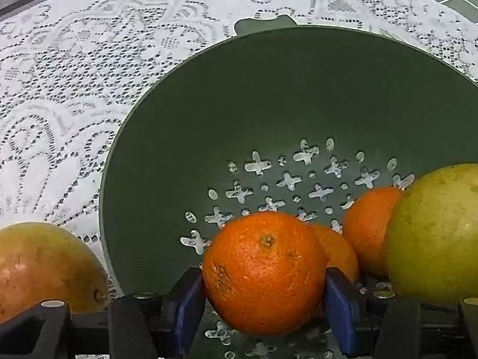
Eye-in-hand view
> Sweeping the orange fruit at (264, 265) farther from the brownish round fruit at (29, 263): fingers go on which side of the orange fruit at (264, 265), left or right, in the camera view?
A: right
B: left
B
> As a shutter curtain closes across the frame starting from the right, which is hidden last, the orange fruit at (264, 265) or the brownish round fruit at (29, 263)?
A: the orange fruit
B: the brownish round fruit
B
